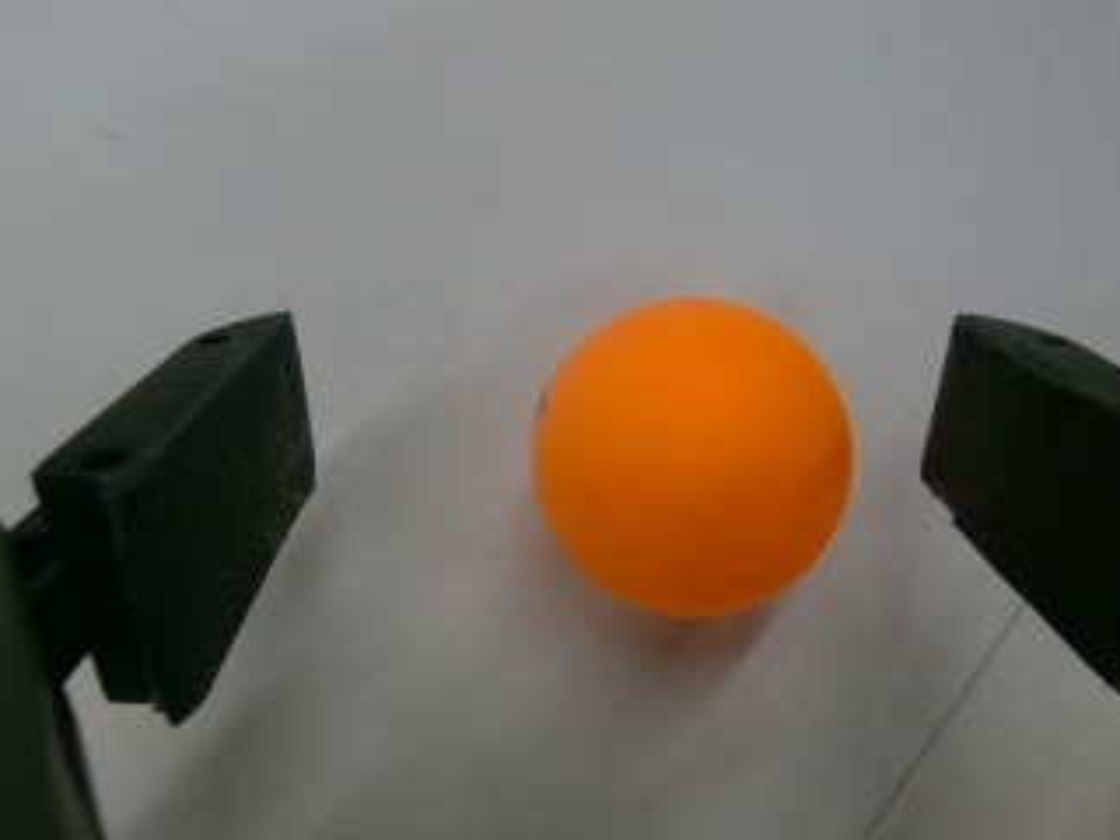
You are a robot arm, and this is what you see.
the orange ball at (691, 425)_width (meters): 0.037
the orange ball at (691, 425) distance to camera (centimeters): 8.0
